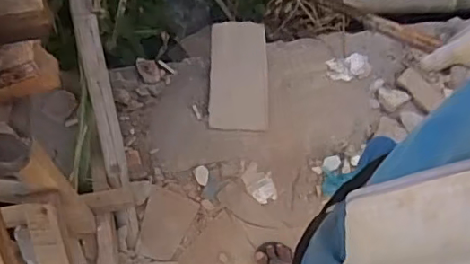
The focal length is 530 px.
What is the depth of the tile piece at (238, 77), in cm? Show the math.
Endpoints: (238, 21), (238, 131)
True span ≈ 31.0 cm
Span in pixels = 131 − 21 = 110 px
Distance = focal length × true span / span in pixels = 530 × 31.0 / 110 = 149.4 cm
